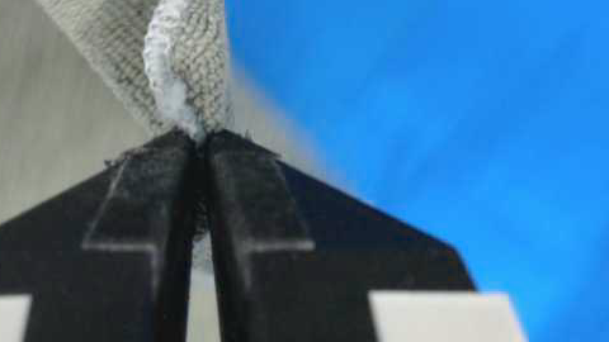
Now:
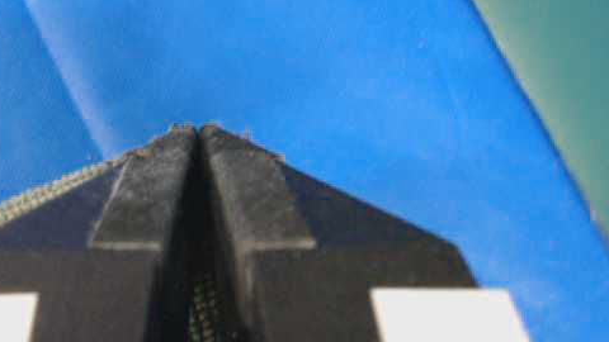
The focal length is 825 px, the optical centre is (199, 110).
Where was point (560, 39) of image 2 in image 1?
out of view
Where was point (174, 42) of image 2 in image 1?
out of view
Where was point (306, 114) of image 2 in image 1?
out of view
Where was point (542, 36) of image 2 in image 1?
out of view
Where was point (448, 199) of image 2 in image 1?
out of view
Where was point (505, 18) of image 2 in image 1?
out of view
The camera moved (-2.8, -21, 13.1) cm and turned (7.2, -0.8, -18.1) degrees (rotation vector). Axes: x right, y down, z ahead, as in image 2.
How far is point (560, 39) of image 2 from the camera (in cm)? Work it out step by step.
Same point in image 1: out of view, so can't triangulate
Estimated depth ≈ 28.2 cm
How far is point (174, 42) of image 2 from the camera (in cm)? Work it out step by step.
Same point in image 1: out of view, so can't triangulate
Estimated depth ≈ 28.7 cm
